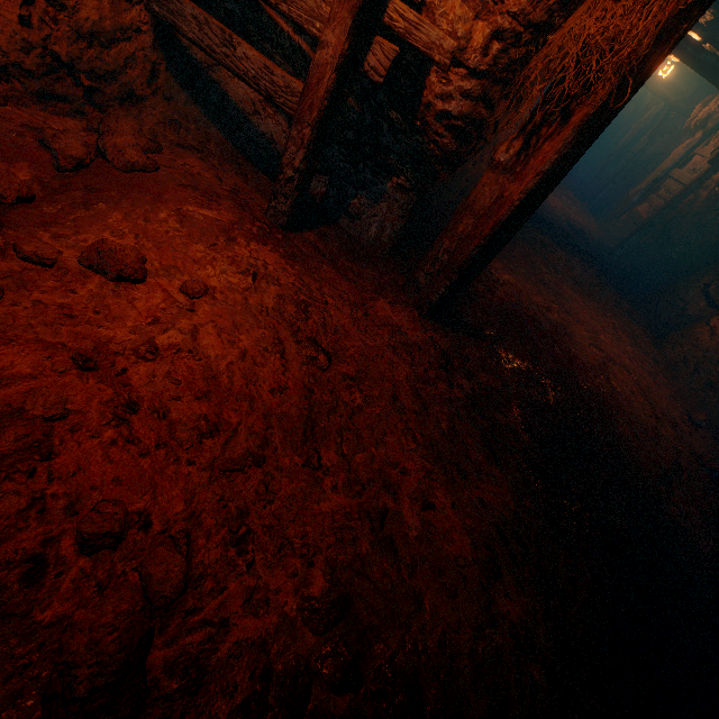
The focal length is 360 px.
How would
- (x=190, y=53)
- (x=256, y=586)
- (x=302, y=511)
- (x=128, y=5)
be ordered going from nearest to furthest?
(x=256, y=586)
(x=302, y=511)
(x=128, y=5)
(x=190, y=53)

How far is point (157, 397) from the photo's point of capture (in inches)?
73.6

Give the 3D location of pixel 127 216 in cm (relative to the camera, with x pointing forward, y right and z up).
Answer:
(244, -157, 97)

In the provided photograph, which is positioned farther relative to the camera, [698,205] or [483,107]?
[698,205]

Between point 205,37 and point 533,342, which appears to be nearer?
point 205,37

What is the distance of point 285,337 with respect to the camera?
2523 mm

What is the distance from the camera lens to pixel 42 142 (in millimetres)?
2512

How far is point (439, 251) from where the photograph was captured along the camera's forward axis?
124 inches

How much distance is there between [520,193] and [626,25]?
2.91 ft

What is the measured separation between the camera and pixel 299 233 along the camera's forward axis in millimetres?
3467

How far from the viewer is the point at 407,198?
12.3ft

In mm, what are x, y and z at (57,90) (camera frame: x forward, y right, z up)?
(2826, -2371, 2115)

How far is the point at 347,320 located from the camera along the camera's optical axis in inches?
117

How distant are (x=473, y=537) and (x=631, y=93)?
2.75m

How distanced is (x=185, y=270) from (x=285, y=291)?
69 cm

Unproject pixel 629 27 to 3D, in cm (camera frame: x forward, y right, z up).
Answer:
(181, 136, 167)

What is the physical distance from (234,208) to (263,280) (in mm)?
785

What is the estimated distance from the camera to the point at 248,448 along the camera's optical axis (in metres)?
1.96

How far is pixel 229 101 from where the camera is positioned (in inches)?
138

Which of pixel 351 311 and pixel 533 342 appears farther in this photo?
pixel 533 342

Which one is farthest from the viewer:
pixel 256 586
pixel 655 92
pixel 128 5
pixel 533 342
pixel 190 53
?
pixel 655 92

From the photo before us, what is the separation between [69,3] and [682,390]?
849cm

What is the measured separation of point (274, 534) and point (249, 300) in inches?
59.1
